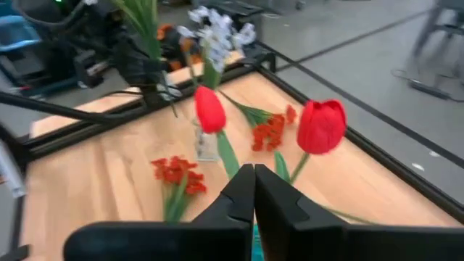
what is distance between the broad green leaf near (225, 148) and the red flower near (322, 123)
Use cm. about 10.5 cm
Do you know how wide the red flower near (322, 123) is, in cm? about 3.3 cm
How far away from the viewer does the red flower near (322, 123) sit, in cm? about 16.7 cm
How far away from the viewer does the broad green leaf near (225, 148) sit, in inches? about 9.5 in
